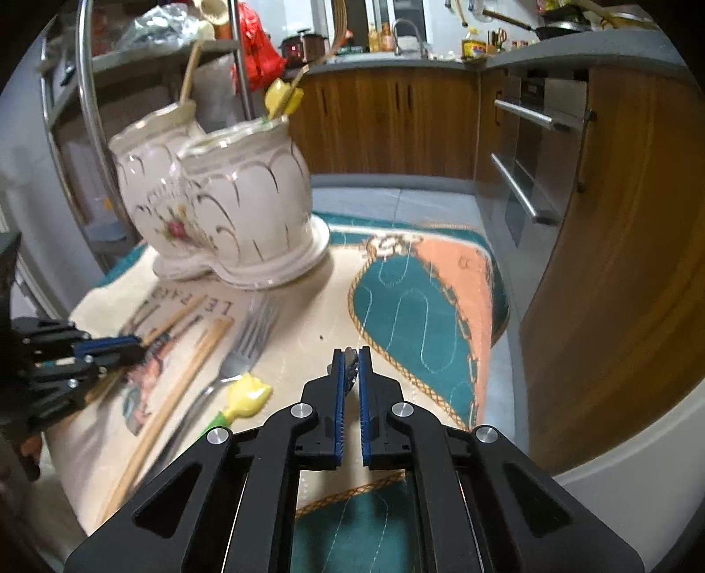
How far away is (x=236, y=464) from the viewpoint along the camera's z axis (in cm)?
6.2

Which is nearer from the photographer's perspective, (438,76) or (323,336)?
(323,336)

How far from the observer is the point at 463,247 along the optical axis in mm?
219

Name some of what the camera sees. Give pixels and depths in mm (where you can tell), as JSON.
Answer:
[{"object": "holder", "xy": [248, 207], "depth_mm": 146}, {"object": "chopstick", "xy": [189, 80]}]

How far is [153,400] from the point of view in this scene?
5.37 inches

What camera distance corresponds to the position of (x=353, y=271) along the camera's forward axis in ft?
0.699

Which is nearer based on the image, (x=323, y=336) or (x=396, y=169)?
(x=323, y=336)

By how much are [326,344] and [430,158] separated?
1.493 m

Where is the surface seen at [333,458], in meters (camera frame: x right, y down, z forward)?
(-0.005, 0.046, 0.065)

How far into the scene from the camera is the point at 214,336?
17.7 centimetres

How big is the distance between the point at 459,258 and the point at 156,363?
0.826ft

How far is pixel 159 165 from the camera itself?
14.2 cm

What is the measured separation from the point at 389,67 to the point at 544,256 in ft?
4.014

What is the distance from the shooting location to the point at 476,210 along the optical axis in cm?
130.2

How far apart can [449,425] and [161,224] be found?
234 millimetres

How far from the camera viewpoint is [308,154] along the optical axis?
1.502 metres

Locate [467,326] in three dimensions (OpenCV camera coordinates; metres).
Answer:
(0.073, 0.022, 0.162)

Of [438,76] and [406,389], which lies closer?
[406,389]
